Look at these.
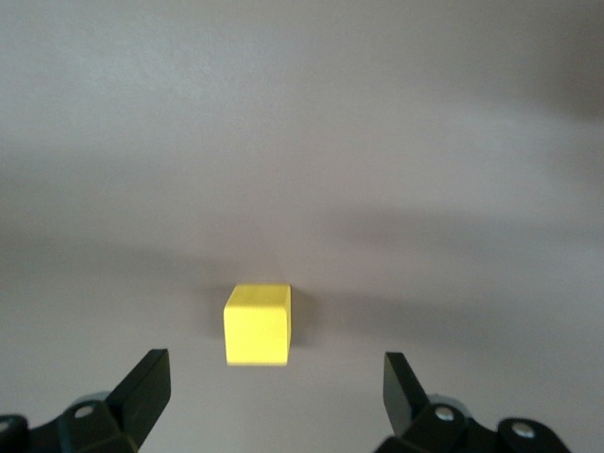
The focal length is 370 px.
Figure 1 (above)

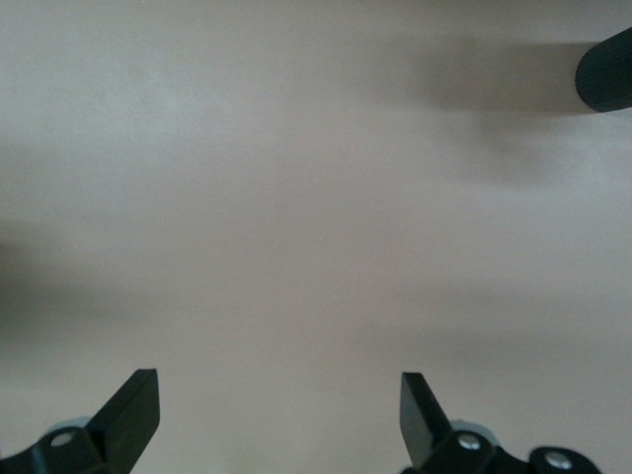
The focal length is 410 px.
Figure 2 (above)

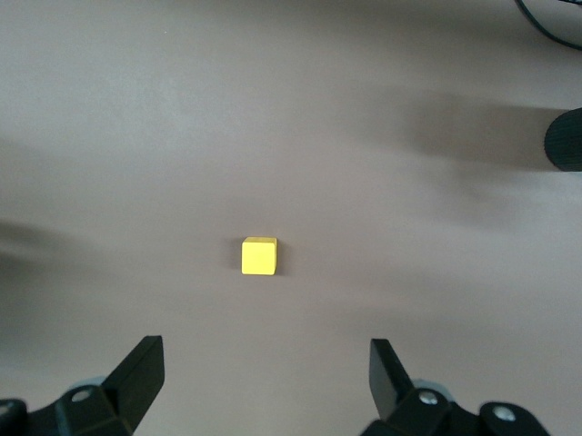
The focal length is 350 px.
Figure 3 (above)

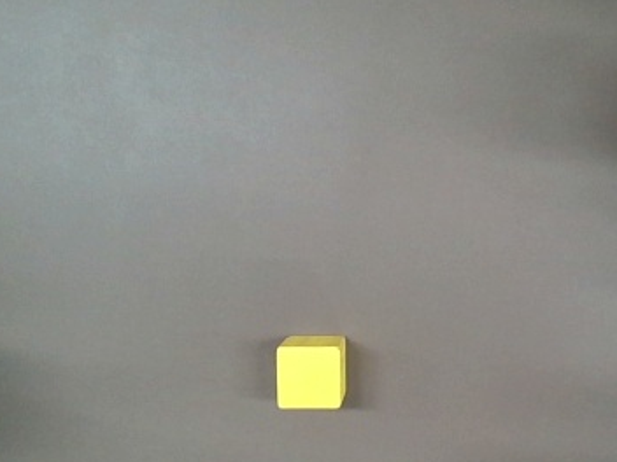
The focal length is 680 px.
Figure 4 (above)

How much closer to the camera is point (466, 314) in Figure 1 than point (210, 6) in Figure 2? 9.4 inches.
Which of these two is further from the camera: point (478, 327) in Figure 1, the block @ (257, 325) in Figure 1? Point (478, 327) in Figure 1.
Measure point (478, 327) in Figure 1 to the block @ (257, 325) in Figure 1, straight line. Around 8.0 inches.
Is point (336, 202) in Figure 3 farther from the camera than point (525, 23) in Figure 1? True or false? True.
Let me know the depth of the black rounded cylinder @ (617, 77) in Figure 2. Around 18.9 inches.
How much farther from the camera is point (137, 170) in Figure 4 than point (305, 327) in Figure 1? 9.9 inches.
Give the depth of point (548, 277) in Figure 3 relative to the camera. Around 22.6 inches.
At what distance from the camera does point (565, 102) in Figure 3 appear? Around 21.2 inches.
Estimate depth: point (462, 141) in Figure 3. Around 21.7 inches.
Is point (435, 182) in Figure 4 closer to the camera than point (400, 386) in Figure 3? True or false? False.
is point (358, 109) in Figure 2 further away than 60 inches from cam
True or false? False.
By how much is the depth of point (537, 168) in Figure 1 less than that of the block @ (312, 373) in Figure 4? 8.8 inches.
